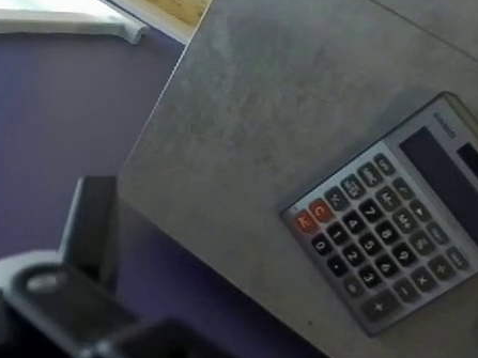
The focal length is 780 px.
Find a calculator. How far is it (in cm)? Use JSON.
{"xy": [419, 213], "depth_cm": 50.3}
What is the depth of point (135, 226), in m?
0.62
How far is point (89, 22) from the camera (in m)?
1.09
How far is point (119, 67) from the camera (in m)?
1.01
